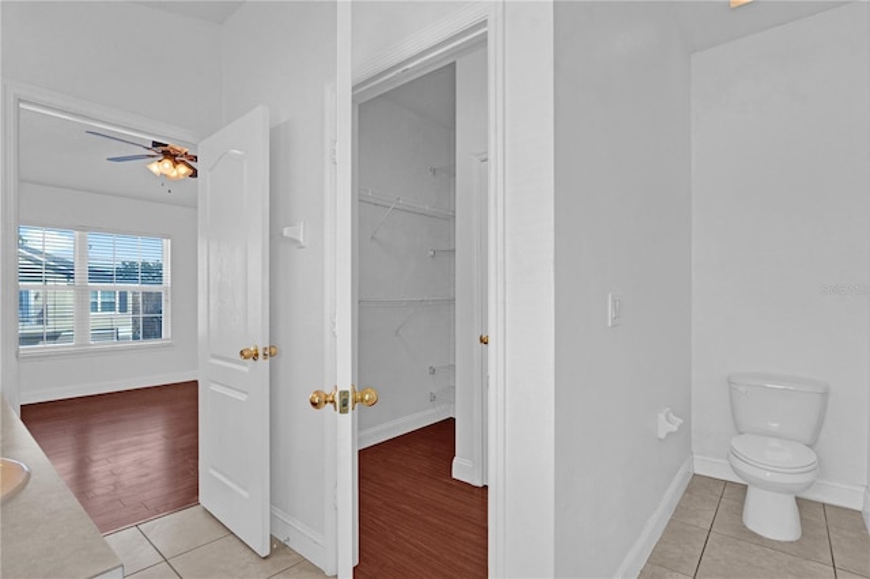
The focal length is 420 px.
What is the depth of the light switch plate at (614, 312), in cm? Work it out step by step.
Edge pixels: (613, 293), (613, 327)
True span: about 12.2 cm
Apparent span = 327 - 293 = 34 px
Distance from the camera = focal length * true span / apparent span = 420 * 12.2 / 34 = 150.7 cm
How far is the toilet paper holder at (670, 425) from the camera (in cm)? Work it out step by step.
Edge pixels: (664, 408), (664, 439)
True span: about 15.4 cm
Apparent span = 439 - 408 = 31 px
Distance from the camera = focal length * true span / apparent span = 420 * 15.4 / 31 = 208.6 cm
